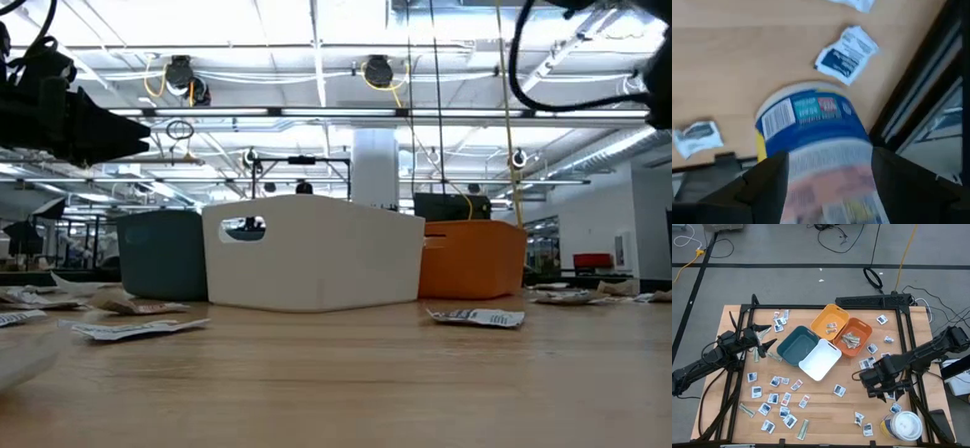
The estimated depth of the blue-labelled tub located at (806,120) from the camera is 178 mm.
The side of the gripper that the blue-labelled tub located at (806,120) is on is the left.
